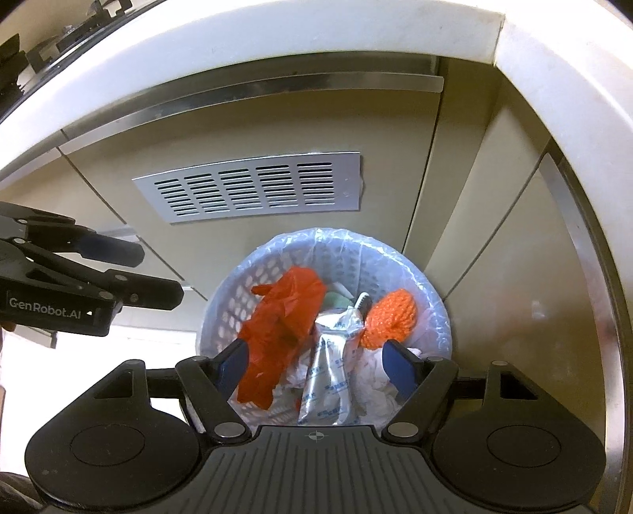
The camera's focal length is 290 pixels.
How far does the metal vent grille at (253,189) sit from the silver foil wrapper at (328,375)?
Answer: Approx. 19.5cm.
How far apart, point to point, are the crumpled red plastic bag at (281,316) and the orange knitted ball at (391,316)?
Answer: Approx. 10.8cm.
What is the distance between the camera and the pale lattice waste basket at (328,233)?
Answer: Approx. 31.0cm.
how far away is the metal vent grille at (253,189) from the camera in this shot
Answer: Approx. 27.1cm.
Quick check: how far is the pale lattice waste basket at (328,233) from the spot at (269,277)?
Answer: Approx. 7.9cm.
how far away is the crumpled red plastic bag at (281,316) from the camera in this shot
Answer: Approx. 28.9cm.
